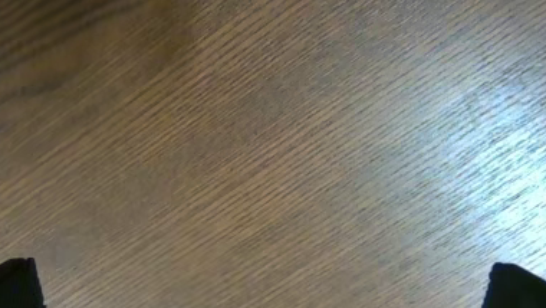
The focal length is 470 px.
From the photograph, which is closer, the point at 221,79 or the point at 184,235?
the point at 221,79

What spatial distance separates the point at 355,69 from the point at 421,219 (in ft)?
0.24

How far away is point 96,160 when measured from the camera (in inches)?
7.46

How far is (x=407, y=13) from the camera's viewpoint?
17.6cm

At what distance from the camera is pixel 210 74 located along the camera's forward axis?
0.590 ft

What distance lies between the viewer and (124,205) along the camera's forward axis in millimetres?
197

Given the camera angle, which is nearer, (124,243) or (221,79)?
(221,79)

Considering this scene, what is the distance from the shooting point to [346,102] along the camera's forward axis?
0.19 meters

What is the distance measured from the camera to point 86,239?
0.20m

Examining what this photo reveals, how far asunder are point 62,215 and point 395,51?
153 mm

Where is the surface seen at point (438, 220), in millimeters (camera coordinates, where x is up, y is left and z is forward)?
(-29, -72, 208)

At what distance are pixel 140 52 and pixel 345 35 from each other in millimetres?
79

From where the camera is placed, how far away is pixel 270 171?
0.20 m

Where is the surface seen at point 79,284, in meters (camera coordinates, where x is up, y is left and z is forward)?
(-0.057, 0.086, 0.209)

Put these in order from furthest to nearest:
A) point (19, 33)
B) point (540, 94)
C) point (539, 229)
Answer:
point (539, 229) → point (540, 94) → point (19, 33)

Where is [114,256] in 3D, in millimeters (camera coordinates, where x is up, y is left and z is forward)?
(-44, 69, 205)

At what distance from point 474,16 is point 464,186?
0.07 m

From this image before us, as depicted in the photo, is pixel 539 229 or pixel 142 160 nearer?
pixel 142 160

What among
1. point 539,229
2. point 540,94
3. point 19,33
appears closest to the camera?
point 19,33

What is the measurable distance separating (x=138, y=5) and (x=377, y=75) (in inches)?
3.78

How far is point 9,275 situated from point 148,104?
0.11m

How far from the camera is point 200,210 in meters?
0.20

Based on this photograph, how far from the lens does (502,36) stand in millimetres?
181
